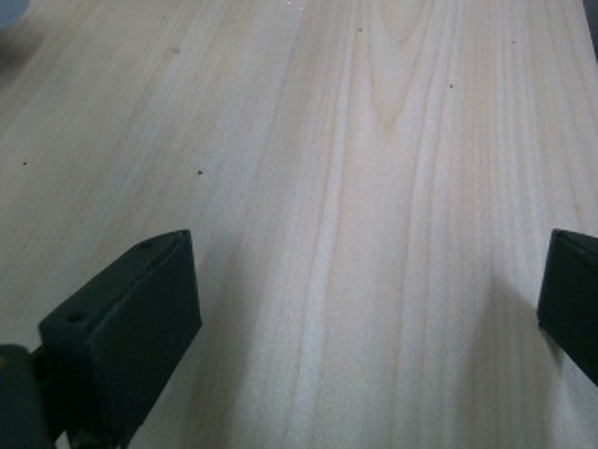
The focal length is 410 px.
In this picture, how far from the camera is the surface at 565,296 in centimetres? Roughly is fine. Leave out the unit. Answer: 8
Depth check: which is nearer the camera, the surface at 118,313 or the surface at 503,339? Answer: surface at 118,313
how far the surface at 111,107 from the surface at 86,182
I need it in centimetres. Roughly is fine. Leave out the unit. Answer: 3
Based on this photo, what's the distance between the surface at 503,339 and the surface at 73,34 in centimetres? Roughly is fine. Leave out the unit. Answer: 18
What distance separates the surface at 86,182 from the camera in centimetres? Roughly is fine. Leave out the unit. Answer: 12
Give me the range from the camera to the surface at 210,148. I need it in centimetres. Roughly is fine. Leave out the unit. Answer: 13
Estimate how far the surface at 565,296 lies from the surface at 210,148 in the physical scene. I need it in centimetres. Roughly is fine. Leave out the unit. Answer: 10
